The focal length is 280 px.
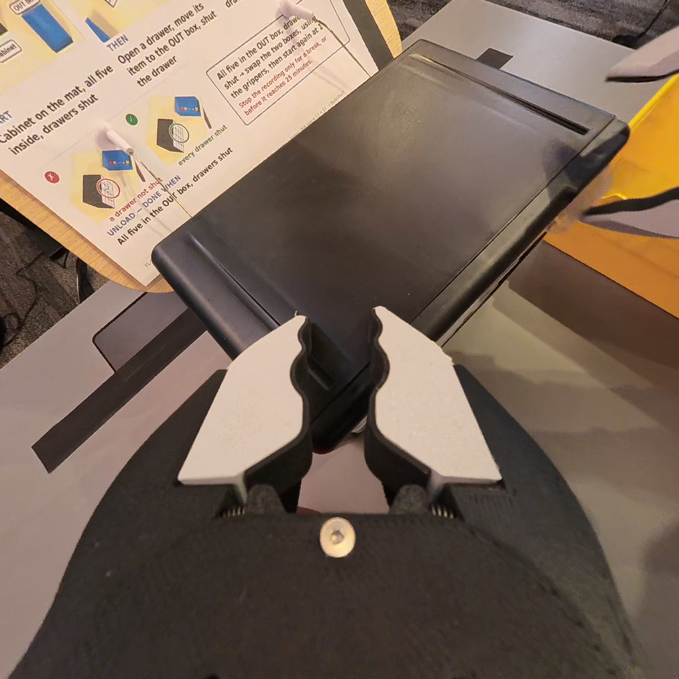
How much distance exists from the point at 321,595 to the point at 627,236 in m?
0.433

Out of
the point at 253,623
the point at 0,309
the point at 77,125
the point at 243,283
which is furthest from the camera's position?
the point at 0,309

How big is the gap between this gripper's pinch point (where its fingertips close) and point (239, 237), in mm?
82

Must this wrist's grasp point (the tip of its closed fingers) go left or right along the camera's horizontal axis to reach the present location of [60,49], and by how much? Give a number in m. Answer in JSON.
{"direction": "left", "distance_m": 0.170}

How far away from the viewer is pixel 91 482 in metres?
0.343

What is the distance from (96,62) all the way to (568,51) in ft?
2.340

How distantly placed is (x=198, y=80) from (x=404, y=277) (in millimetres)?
215

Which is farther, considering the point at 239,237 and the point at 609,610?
the point at 239,237

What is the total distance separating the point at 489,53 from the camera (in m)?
0.514

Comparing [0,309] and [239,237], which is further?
[0,309]

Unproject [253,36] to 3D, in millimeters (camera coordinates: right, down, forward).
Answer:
(-65, -231, 217)

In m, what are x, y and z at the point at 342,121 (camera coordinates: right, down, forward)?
(0.002, -0.147, 0.192)

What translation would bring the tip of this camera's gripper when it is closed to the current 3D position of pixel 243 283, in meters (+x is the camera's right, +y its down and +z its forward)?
(-0.054, -0.021, 0.016)

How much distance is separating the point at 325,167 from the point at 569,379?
347 mm

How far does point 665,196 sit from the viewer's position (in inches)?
6.15

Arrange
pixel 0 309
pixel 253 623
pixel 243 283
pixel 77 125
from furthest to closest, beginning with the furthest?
pixel 0 309, pixel 77 125, pixel 243 283, pixel 253 623

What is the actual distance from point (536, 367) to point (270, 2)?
424 mm

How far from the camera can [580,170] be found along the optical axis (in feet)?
0.527

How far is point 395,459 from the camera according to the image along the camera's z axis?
0.067 metres

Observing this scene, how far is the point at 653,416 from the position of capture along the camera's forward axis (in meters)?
0.307

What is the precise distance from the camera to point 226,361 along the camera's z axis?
14.82 inches

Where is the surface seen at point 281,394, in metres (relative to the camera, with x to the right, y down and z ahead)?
(-0.017, 0.016, 0.083)

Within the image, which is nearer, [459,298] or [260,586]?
[260,586]

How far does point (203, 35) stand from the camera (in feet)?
0.667

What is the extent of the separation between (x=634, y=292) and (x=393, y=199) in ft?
1.241

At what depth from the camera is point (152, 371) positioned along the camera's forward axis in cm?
38.2

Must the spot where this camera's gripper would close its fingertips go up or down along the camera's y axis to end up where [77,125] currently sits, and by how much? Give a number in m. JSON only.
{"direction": "up", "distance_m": 0.127}
